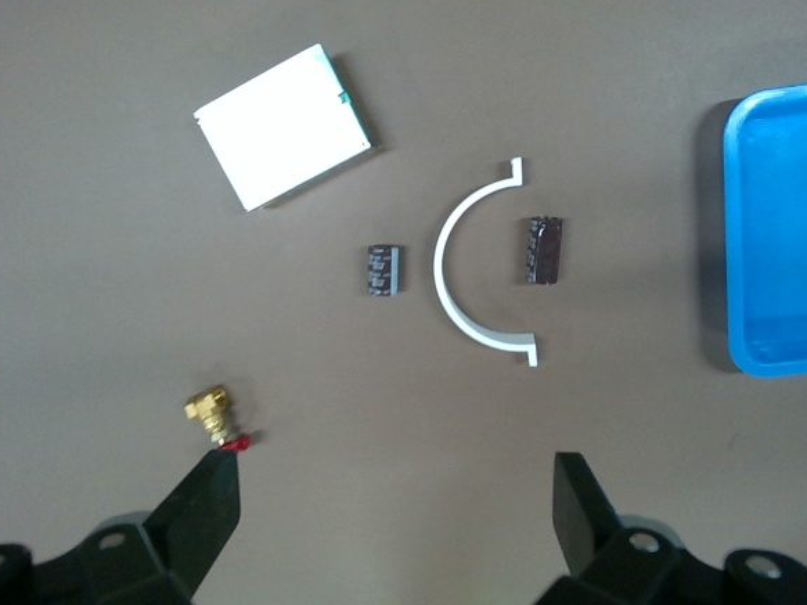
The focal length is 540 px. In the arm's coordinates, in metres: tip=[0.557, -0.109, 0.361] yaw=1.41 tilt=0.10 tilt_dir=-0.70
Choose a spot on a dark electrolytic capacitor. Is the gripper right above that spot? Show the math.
Dark electrolytic capacitor: pixel (546, 230)
Spot straight below the gripper: (436, 281)
Gap right in the picture: about 0.102 m
Gap up in the picture: about 0.047 m
Picture right, in the arm's axes = (cos(yaw), sin(yaw)) = (cos(1.41), sin(1.41)) = (0.160, 0.987)
Picture up, in the arm's axes = (-sin(yaw), cos(yaw)) = (-0.987, 0.160)
Move = gap right * picture right + gap up * picture up = 0.102 * (0.160, 0.987) + 0.047 * (-0.987, 0.160) = (-0.030, 0.108) m
Goal = tip + move = (0.557, -0.109) + (-0.030, 0.108) = (0.527, -0.001) m
Length of the move = sqrt((-0.030)^2 + 0.108^2) = 0.112 m
Lined up (within 0.02 m)? 0.112 >= 0.02, so no
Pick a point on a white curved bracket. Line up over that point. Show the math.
White curved bracket: pixel (522, 342)
Spot straight below the gripper: (436, 281)
Gap right in the picture: about 0.082 m
Gap up in the picture: about -0.063 m
Picture right, in the arm's axes = (cos(yaw), sin(yaw)) = (cos(1.41), sin(1.41)) = (0.160, 0.987)
Picture up, in the arm's axes = (-sin(yaw), cos(yaw)) = (-0.987, 0.160)
Move = gap right * picture right + gap up * picture up = 0.082 * (0.160, 0.987) + (-0.063) * (-0.987, 0.160) = (0.075, 0.071) m
Goal = tip + move = (0.557, -0.109) + (0.075, 0.071) = (0.632, -0.038) m
Length of the move = sqrt(0.075^2 + 0.071^2) = 0.103 m
Already lined up (within 0.02 m)? 0.103 >= 0.02, so no
